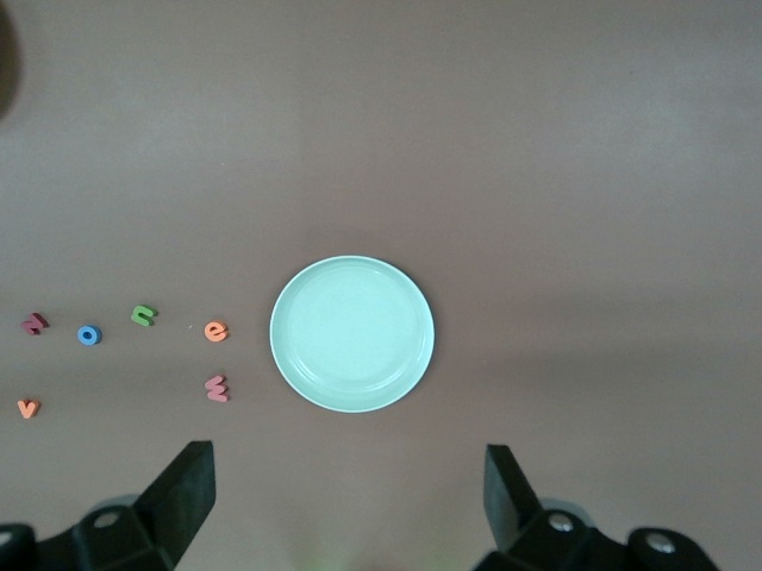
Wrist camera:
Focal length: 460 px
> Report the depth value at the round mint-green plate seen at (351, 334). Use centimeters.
57.7
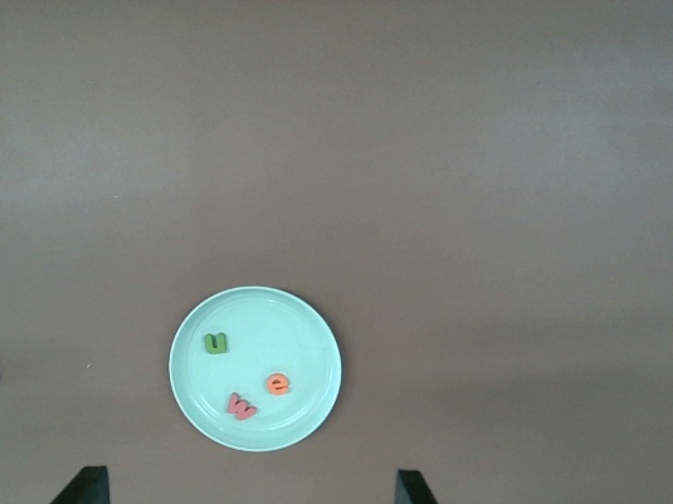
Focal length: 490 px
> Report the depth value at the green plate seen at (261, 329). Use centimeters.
57.1
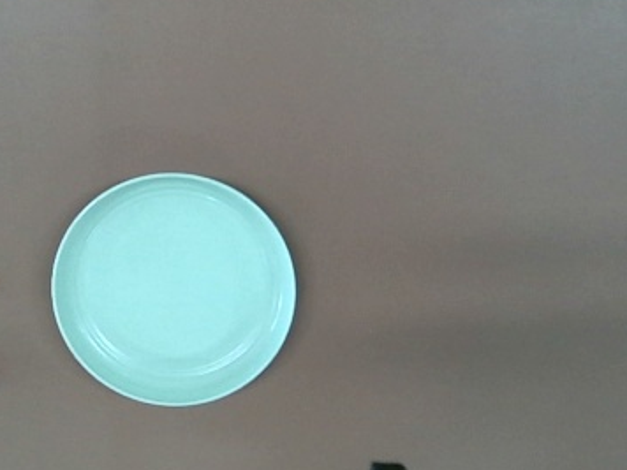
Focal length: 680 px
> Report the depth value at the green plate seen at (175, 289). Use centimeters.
57.5
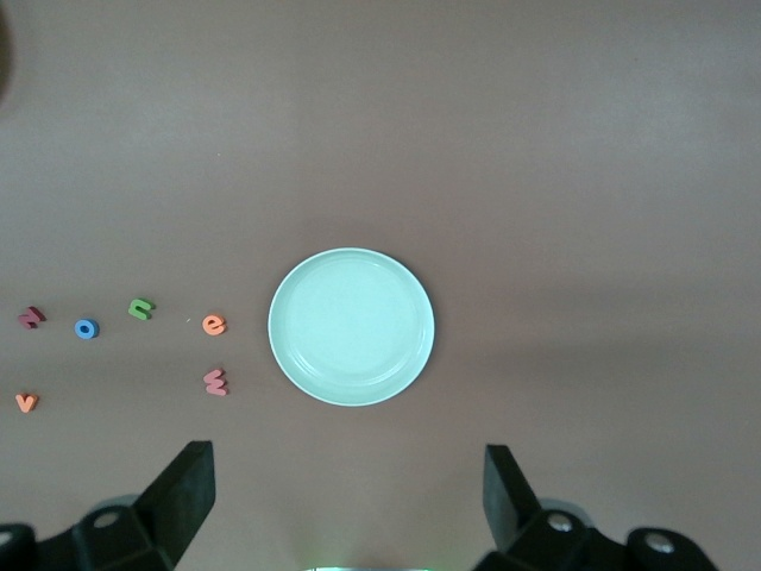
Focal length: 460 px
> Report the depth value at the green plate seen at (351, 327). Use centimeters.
57.2
